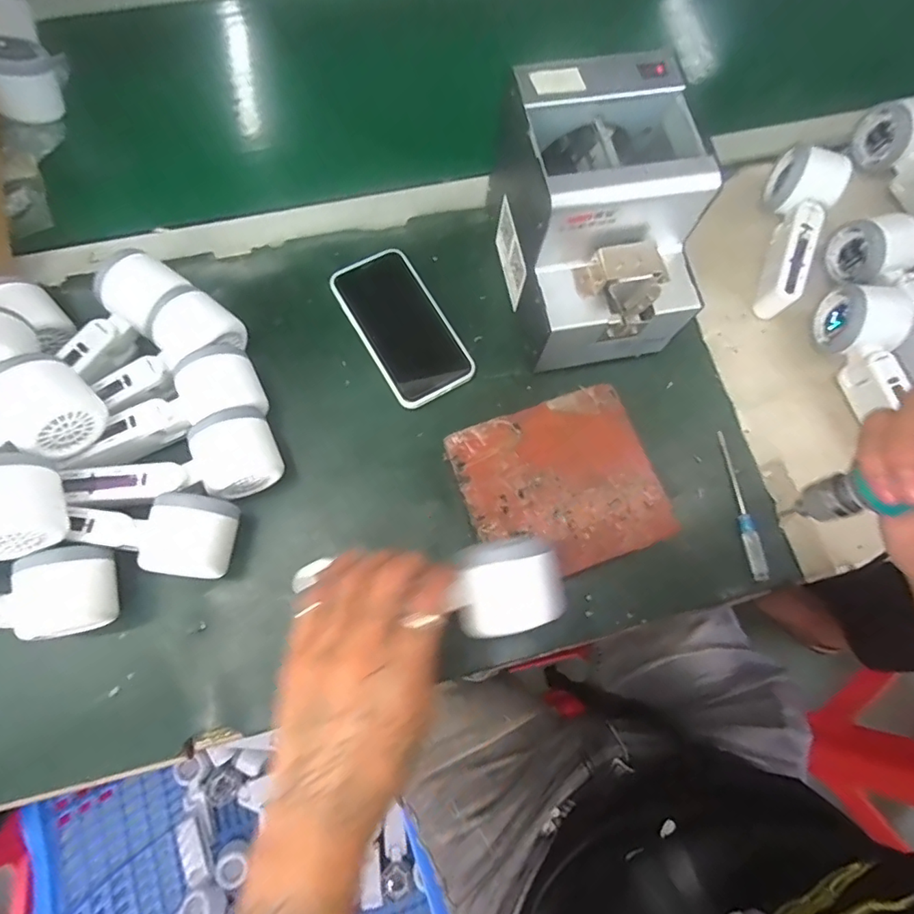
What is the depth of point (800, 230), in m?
0.462
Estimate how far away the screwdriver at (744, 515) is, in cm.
43.7
